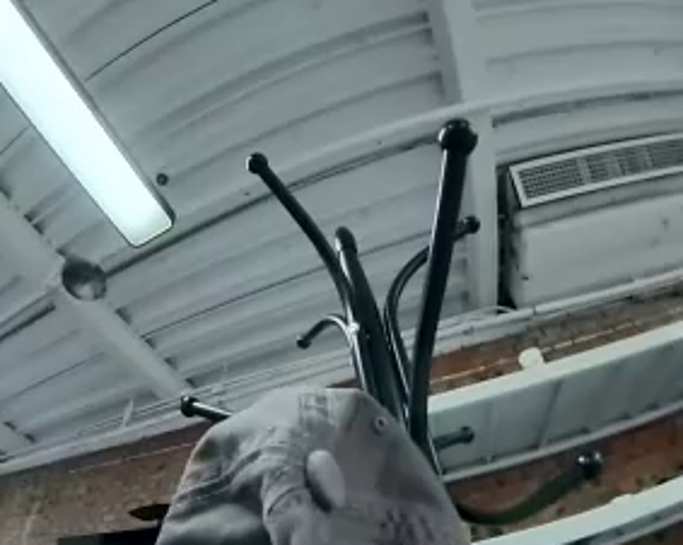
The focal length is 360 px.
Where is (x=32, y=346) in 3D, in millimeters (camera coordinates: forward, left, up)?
(1972, 2115, -378)

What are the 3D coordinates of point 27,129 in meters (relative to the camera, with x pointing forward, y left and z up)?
(1.295, 1.315, 0.725)

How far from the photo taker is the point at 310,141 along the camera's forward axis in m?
1.598

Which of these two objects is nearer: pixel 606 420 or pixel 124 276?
pixel 606 420

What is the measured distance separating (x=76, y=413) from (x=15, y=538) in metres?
1.165

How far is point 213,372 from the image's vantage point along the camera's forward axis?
237.0 cm

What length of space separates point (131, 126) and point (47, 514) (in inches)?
105.66

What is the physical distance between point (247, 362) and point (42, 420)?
6.993ft

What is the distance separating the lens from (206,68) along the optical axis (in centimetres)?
136.3

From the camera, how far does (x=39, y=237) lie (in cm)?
155.0

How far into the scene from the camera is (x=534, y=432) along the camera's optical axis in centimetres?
120.8

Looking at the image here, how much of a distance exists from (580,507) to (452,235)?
5.080 ft

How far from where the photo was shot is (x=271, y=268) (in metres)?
1.953

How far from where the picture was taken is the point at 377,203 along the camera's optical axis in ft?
5.964

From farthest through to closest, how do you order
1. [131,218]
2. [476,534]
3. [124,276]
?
1. [124,276]
2. [131,218]
3. [476,534]

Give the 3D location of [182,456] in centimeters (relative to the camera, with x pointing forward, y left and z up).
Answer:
(186.9, 97.0, -108.4)

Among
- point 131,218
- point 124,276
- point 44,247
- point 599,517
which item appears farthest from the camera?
point 124,276

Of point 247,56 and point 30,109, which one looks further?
point 247,56

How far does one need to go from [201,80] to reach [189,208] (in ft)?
1.762

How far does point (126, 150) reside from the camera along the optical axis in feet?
3.731

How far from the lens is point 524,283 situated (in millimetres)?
1753

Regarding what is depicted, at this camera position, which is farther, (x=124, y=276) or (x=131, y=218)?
(x=124, y=276)

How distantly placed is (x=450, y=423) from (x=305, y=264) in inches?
45.87
